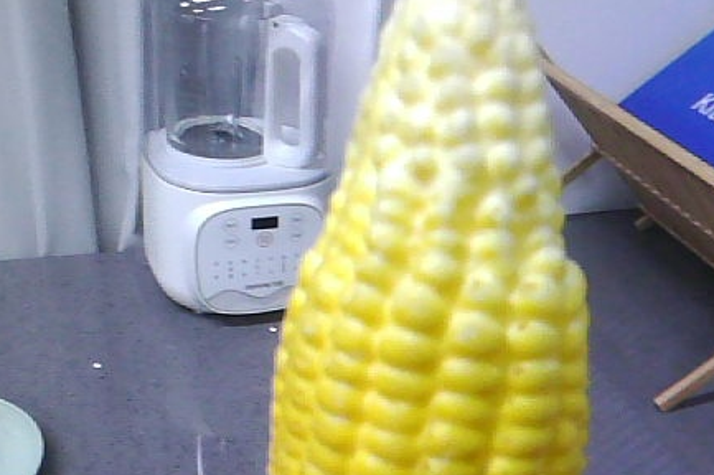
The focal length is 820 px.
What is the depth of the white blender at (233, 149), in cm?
92.1
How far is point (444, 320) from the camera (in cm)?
8.9
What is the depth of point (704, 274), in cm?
116.9
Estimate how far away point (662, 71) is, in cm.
117.3
